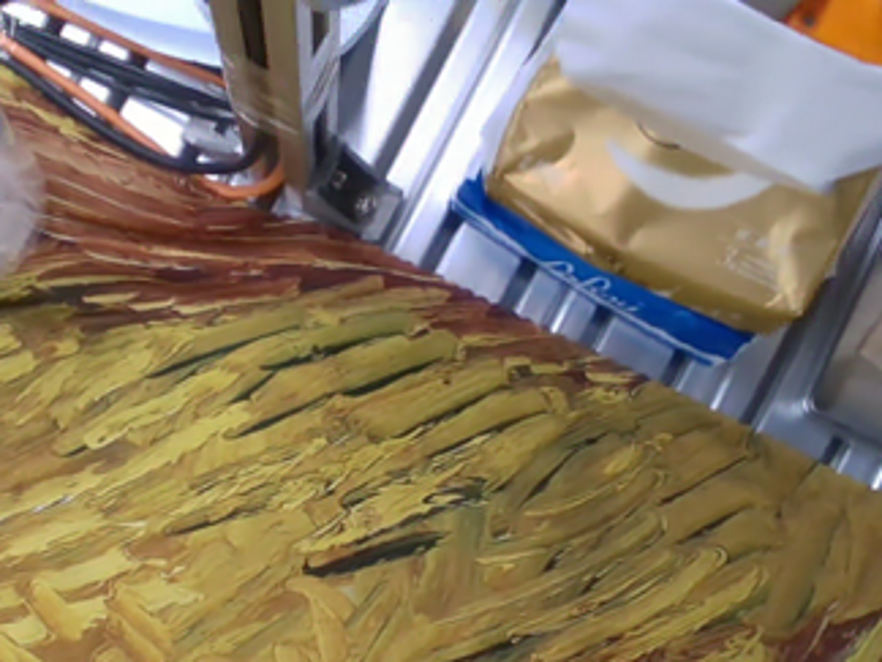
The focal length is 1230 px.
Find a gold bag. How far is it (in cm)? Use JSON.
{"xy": [725, 241], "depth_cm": 47.4}
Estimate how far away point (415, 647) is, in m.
0.545
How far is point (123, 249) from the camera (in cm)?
54.7
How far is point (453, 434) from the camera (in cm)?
54.9
